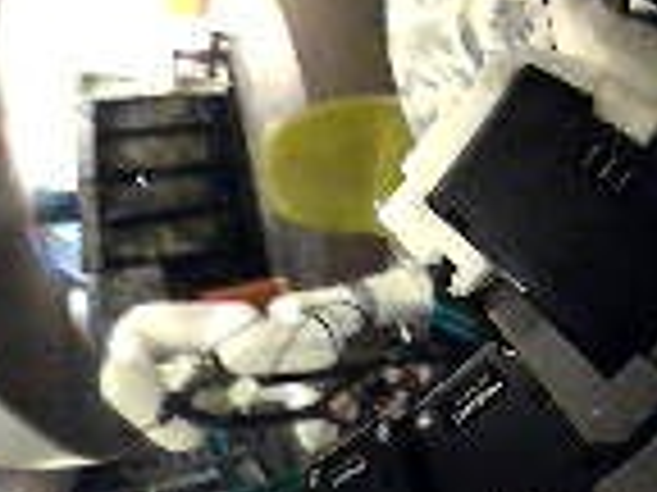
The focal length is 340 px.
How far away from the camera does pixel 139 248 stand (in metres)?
3.655

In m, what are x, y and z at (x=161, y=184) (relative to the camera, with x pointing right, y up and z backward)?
(-1.920, 0.673, -3.689)

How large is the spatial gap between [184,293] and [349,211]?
3.343 meters

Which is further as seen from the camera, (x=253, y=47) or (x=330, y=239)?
(x=253, y=47)

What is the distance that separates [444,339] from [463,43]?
562mm

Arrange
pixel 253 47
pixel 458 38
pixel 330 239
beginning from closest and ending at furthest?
pixel 458 38 < pixel 330 239 < pixel 253 47

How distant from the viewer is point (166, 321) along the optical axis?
1.743 ft

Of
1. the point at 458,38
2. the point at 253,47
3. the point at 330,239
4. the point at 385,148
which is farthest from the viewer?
the point at 253,47

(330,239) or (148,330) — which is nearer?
(148,330)

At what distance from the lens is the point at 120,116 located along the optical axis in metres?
3.367

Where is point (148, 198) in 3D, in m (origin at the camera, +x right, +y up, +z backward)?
(-2.060, 0.504, -3.638)

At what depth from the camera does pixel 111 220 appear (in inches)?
135.14

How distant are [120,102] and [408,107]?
399.5 cm

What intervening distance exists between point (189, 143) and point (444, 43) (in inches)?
153.36

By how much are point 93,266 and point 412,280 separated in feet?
11.937

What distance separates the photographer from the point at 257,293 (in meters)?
3.081

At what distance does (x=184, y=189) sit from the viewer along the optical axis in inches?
150.79

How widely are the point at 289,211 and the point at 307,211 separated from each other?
0.061m

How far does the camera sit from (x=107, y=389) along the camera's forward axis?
0.422m

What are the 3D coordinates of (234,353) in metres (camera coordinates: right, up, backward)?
(-0.132, -0.159, -0.491)

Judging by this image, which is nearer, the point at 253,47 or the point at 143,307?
the point at 143,307

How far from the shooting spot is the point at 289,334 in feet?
1.701

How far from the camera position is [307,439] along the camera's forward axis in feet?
2.464
